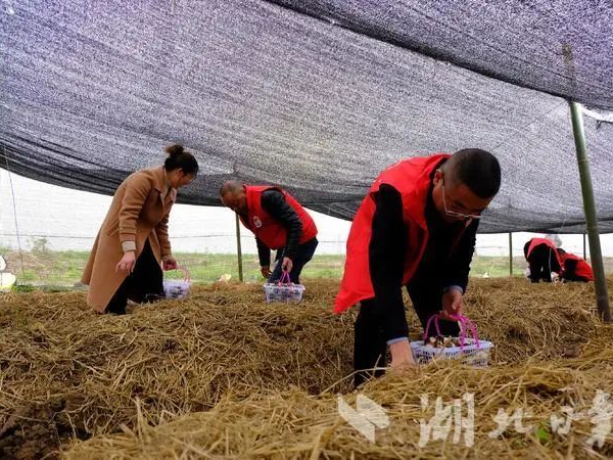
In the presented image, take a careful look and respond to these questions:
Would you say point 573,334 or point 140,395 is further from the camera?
point 573,334

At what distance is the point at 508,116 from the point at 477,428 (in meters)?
3.76

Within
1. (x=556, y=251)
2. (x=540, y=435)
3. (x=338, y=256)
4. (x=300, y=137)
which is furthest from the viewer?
(x=338, y=256)

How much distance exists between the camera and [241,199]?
4.15 metres

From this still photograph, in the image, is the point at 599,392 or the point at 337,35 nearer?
the point at 599,392

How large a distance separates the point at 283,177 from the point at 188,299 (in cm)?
232

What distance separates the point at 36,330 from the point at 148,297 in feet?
3.50

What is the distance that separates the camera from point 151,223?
3.60 meters

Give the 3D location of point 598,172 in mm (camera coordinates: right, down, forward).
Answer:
(3549, -702, 5914)

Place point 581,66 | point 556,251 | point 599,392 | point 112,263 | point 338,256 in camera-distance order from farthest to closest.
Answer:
point 338,256, point 556,251, point 112,263, point 581,66, point 599,392

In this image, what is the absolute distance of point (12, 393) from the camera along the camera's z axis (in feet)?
7.47

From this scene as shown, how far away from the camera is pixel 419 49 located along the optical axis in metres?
2.87

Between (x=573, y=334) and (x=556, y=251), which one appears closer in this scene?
(x=573, y=334)

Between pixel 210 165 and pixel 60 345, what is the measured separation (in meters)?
3.06

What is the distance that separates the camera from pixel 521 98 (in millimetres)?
3834

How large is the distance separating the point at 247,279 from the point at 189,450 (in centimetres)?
1274

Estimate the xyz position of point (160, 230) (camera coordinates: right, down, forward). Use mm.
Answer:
(-1196, 4, 3995)

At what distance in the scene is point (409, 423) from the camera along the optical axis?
1068 millimetres

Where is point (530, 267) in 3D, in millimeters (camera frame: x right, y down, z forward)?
(3498, 582, 7582)

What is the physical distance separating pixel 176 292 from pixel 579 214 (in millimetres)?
7459

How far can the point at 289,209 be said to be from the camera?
161 inches

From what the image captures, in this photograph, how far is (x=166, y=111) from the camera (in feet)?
13.3

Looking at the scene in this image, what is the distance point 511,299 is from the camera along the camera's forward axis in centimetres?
467
